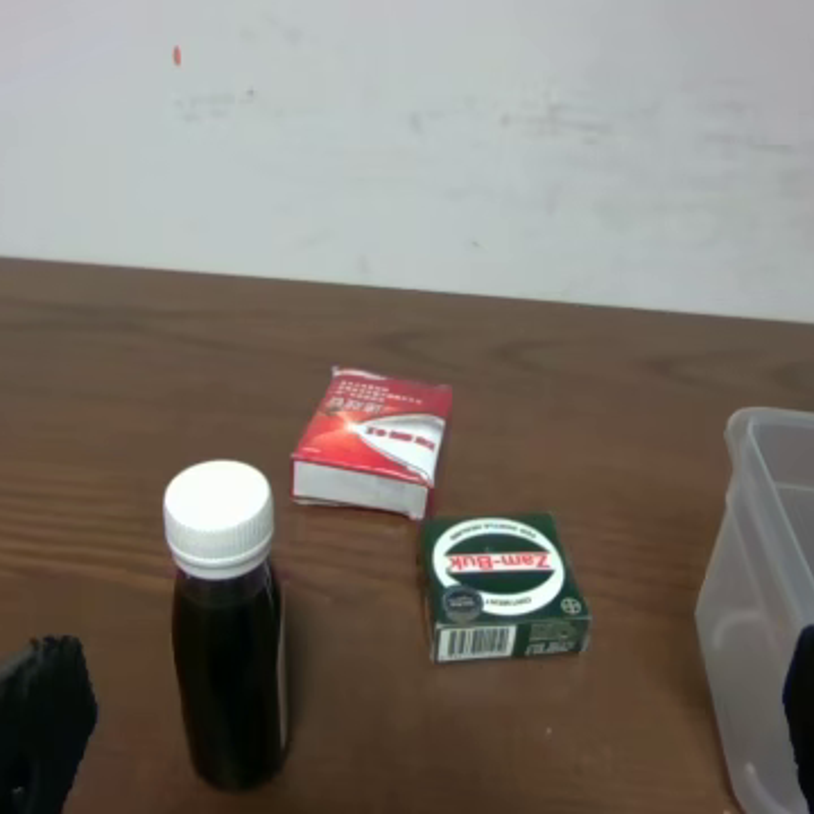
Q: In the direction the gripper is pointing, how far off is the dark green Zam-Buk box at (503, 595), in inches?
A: 6.4in
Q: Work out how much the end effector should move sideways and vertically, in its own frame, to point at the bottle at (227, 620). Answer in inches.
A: left 2.1in / down 2.9in
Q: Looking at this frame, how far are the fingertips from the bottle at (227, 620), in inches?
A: 5.0in
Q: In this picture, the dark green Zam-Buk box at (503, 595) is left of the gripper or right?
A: right
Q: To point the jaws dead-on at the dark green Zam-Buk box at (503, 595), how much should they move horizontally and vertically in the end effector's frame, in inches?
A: right 1.3in / down 4.9in
